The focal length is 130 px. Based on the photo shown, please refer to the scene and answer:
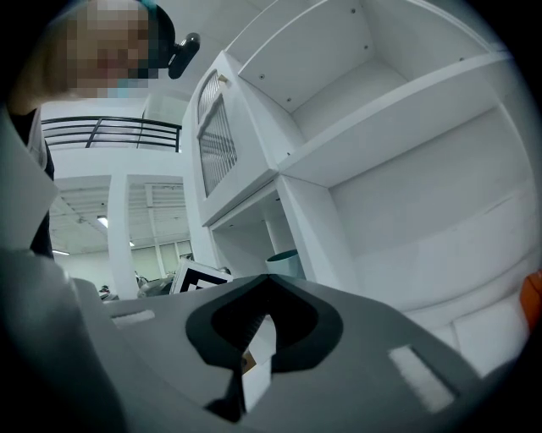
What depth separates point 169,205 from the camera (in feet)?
7.989

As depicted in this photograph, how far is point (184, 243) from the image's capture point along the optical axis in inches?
223.42

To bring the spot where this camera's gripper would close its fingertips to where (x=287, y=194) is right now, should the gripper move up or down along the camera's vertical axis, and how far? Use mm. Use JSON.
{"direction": "up", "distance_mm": 81}

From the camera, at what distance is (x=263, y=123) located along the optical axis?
0.198m

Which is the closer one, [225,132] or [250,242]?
[225,132]

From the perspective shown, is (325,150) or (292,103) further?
(292,103)

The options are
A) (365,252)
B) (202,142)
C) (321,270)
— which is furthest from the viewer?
(202,142)

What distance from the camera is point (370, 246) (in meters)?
0.279

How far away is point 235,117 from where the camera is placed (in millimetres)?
206

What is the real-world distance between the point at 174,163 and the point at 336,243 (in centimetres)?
221.5

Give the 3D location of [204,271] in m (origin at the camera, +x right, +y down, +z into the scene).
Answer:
(-0.082, 0.069, 0.140)

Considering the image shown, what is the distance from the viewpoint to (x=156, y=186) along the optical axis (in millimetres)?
1732

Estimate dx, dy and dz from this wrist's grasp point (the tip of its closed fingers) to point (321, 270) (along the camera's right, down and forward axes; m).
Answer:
(0.078, 0.024, 0.059)

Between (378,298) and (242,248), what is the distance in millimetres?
429

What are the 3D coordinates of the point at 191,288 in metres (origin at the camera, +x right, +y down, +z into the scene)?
(-0.096, 0.089, 0.128)

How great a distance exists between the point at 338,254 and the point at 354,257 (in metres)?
0.124

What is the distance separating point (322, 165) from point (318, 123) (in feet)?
0.867

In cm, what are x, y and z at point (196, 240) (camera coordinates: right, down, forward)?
(-80.0, 27.1, 124.1)

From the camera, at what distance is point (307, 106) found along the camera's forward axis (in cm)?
34.5

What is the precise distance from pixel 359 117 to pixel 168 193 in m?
2.867

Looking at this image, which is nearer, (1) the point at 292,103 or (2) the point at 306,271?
(2) the point at 306,271

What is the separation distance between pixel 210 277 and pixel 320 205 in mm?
222

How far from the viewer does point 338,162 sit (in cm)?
18.7

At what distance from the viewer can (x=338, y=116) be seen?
292mm

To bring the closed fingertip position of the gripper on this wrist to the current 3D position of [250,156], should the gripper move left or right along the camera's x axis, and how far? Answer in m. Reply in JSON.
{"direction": "left", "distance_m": 0.025}

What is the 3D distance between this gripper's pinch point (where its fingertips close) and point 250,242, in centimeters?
31.8

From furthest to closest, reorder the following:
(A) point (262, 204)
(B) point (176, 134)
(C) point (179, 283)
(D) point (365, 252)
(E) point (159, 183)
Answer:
(B) point (176, 134) > (E) point (159, 183) > (D) point (365, 252) > (A) point (262, 204) > (C) point (179, 283)
